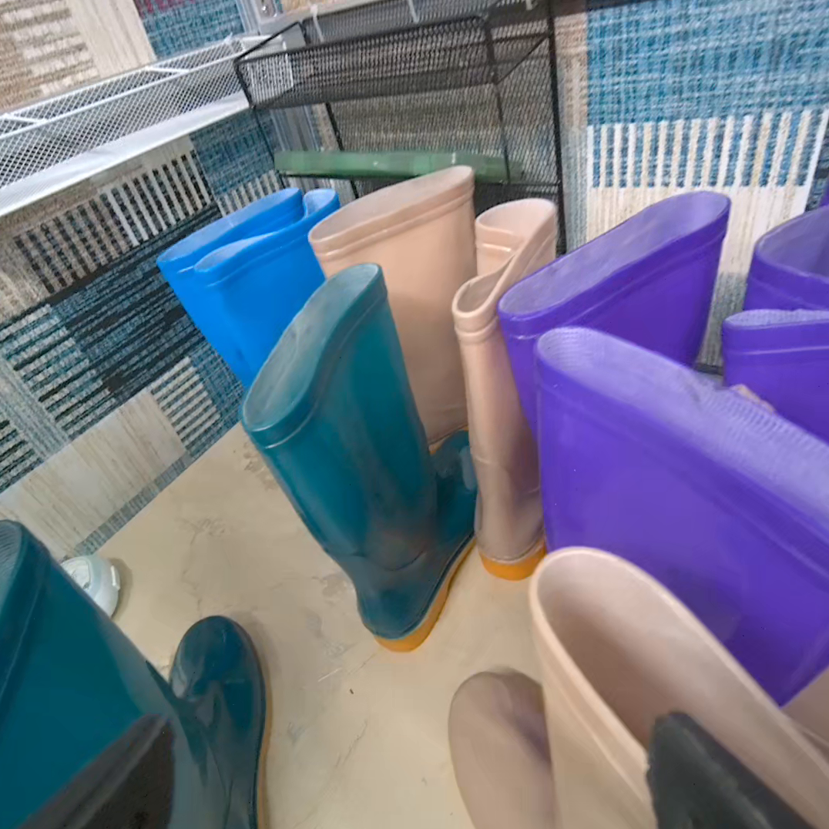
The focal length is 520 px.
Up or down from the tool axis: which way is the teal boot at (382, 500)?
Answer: Move down.
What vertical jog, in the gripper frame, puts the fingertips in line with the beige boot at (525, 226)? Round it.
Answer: Around 2 inches up, I think.
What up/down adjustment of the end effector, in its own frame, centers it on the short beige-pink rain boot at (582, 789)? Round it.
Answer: Move the gripper 3 inches down.
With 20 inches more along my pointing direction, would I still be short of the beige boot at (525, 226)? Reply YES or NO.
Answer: NO.
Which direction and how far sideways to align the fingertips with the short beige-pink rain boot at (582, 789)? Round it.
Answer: Estimate: 2 inches to the right.
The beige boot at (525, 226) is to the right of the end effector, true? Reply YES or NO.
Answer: YES.
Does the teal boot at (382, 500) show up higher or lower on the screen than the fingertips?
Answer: The teal boot at (382, 500) is higher in the image.
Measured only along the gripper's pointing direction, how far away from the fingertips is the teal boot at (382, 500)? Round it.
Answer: 10 inches forward.
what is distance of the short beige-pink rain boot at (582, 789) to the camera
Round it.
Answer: I'd say 7 inches.
